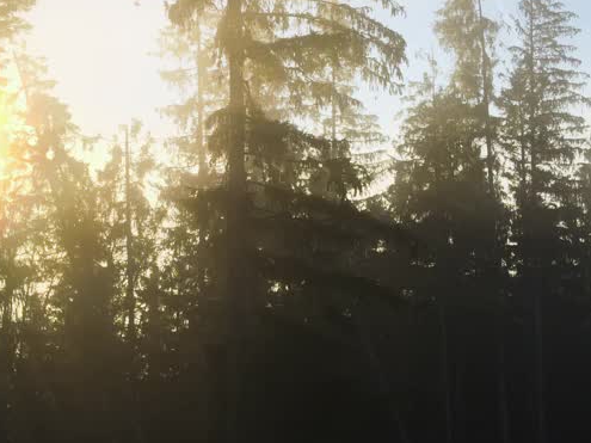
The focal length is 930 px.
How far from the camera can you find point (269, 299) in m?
18.1

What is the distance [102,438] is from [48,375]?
270 centimetres

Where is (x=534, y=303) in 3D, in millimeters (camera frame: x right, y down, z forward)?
(8042, 2758, 32588)

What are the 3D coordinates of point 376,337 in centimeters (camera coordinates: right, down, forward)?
(256, 369, 3043)

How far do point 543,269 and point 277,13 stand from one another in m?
18.3

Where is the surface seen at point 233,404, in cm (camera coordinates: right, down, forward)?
(-112, 322, 1660)

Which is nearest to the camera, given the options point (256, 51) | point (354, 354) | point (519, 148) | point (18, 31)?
point (256, 51)

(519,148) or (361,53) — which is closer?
(361,53)

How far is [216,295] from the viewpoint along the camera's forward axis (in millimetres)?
17911

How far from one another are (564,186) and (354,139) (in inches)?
283

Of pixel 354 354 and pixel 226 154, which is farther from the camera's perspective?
pixel 354 354

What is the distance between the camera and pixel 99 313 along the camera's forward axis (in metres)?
27.6

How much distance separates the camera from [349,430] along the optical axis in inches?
700

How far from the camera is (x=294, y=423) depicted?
56.2 ft

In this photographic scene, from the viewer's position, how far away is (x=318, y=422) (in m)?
17.2

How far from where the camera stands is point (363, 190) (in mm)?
16828

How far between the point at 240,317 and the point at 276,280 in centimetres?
94

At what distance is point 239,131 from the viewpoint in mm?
16474

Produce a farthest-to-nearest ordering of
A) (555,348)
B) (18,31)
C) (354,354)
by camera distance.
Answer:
1. (555,348)
2. (18,31)
3. (354,354)

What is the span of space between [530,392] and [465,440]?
136 inches

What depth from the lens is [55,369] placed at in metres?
29.8

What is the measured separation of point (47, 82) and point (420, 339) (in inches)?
601

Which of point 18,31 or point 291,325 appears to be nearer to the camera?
point 291,325
